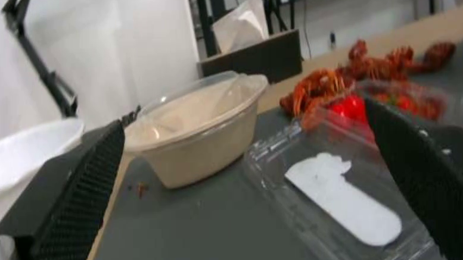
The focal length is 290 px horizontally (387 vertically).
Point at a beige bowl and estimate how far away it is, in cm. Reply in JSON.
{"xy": [201, 132], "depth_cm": 31.9}
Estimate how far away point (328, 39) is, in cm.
289.8
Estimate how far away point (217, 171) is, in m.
0.368
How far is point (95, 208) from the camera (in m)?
0.093
